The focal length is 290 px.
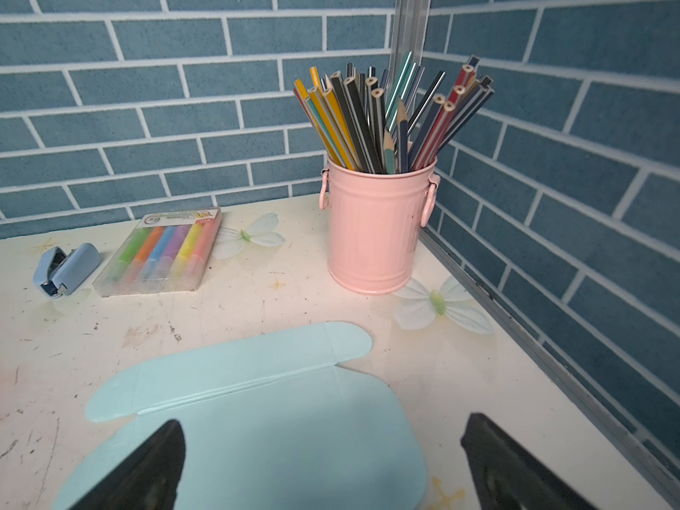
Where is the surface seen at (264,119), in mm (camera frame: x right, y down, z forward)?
(-113, -187, 426)

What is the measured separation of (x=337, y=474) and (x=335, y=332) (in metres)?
0.10

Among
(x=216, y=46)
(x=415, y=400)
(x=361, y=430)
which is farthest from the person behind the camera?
(x=216, y=46)

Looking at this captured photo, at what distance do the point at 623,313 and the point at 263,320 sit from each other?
29.4 centimetres

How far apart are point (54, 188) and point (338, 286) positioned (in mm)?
422

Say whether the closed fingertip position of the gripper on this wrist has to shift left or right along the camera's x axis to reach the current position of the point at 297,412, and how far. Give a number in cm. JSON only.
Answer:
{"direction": "left", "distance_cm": 2.2}

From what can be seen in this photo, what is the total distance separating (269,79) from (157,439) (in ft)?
1.41

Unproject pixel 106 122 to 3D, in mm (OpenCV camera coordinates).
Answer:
(-307, -162, 362)

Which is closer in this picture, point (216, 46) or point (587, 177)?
point (587, 177)

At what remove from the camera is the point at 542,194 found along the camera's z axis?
28.6 centimetres

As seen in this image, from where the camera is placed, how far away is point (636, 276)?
22.8cm

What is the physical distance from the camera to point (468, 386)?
0.728 feet

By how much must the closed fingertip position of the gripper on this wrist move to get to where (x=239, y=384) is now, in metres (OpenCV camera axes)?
(-0.069, 0.037, 0.116)

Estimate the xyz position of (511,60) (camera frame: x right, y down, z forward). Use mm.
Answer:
(162, -174, 295)

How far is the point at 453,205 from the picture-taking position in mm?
407

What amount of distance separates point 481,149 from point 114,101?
1.487 feet

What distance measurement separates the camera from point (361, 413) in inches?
7.78

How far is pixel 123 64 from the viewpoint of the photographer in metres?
0.34

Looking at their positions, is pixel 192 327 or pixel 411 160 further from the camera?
pixel 192 327

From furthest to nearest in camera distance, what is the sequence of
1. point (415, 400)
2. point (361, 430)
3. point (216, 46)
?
point (216, 46)
point (415, 400)
point (361, 430)

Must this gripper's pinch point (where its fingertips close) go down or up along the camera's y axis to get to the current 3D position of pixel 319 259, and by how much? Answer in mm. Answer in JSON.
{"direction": "up", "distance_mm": 49}

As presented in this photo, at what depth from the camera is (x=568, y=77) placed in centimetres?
25.1

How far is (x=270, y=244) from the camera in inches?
14.09

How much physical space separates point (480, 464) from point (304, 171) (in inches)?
18.02

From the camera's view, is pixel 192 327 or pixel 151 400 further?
pixel 192 327

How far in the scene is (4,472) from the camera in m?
0.16

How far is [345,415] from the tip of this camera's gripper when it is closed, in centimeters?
11.6
